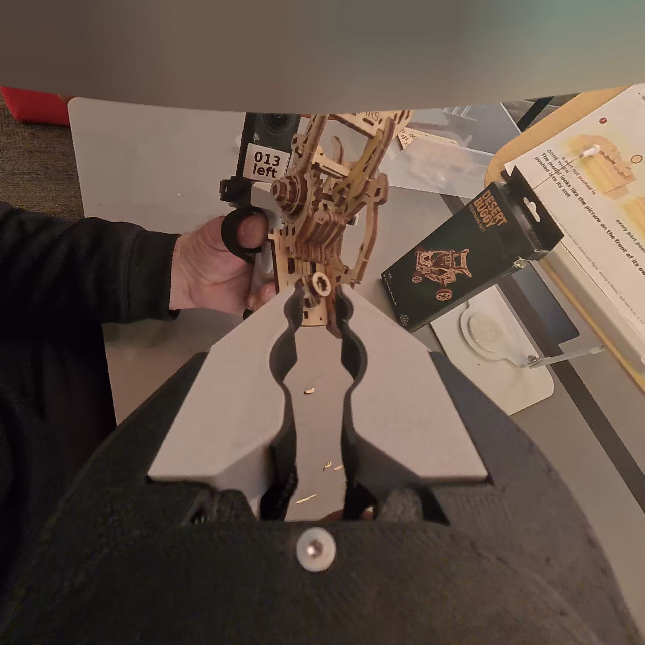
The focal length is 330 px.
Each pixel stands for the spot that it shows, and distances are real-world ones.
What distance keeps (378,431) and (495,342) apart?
0.476 metres

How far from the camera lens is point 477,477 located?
6.4cm

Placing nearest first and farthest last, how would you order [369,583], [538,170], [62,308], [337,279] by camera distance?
[369,583], [337,279], [62,308], [538,170]

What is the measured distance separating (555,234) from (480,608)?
34.8 cm

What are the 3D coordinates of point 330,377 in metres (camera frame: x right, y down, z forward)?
(0.010, 0.063, 0.384)

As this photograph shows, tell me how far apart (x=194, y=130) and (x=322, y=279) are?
0.464 meters

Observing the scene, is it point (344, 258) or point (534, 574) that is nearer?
point (534, 574)

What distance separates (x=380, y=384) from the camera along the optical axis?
0.277 ft

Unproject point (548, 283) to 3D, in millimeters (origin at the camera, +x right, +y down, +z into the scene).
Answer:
(418, -73, 618)

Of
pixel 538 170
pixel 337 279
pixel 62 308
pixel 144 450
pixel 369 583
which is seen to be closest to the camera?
pixel 369 583

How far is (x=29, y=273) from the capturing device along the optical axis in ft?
0.886

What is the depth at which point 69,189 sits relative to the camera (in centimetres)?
111.8

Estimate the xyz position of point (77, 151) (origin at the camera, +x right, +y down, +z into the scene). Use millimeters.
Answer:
(-302, -212, 407)

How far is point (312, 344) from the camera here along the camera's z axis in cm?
39.6

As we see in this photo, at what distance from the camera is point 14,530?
0.198 metres

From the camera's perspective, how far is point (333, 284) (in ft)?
0.554

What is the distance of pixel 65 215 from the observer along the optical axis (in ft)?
3.516

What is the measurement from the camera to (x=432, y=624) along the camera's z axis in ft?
0.141

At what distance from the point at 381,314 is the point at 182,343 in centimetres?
28.6

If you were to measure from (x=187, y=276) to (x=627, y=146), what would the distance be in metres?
0.452

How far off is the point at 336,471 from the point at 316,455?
2.5 cm

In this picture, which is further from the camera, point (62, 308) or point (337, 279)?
point (62, 308)

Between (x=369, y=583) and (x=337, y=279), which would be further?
(x=337, y=279)
